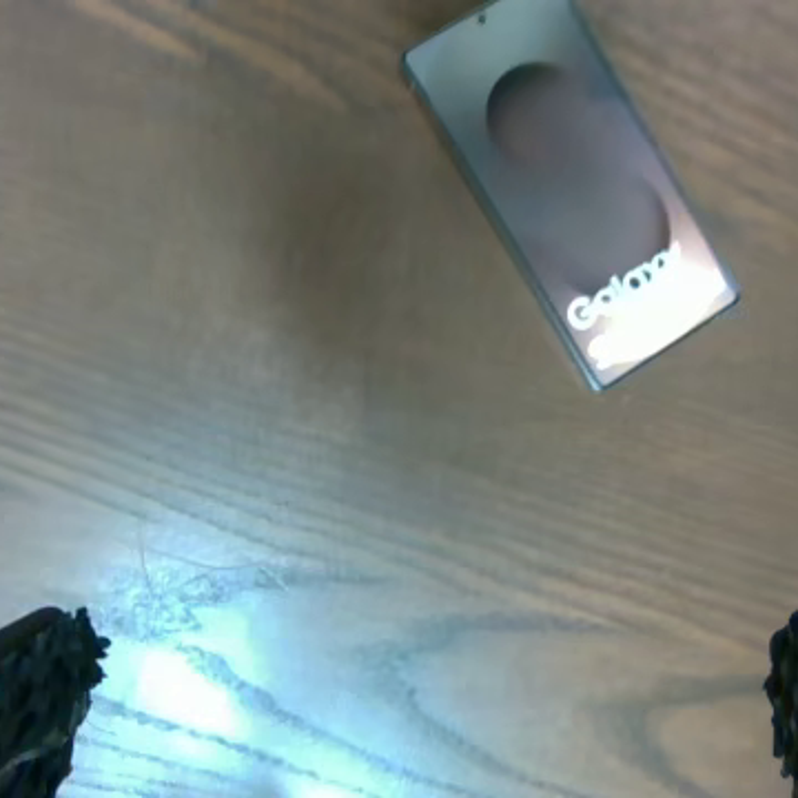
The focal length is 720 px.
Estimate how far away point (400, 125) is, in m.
0.296
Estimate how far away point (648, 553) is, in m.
0.314
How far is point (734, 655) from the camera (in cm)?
32.1
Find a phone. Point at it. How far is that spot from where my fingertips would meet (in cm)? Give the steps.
Where the fingertips would meet: at (428, 654), depth ≈ 9.5 cm
Phone: at (566, 167), depth ≈ 29.9 cm
Forward = object depth - fingertip depth = 29.9 - 9.5 = 20.4 cm
Right of the fingertips ≈ 5.5 cm
Down from the fingertips ≈ -13.0 cm
Total distance = sqrt(forward^2 + right^2 + down^2) = sqrt(20.4^2 + 5.5^2 + (-13.0)^2) = 24.8 cm
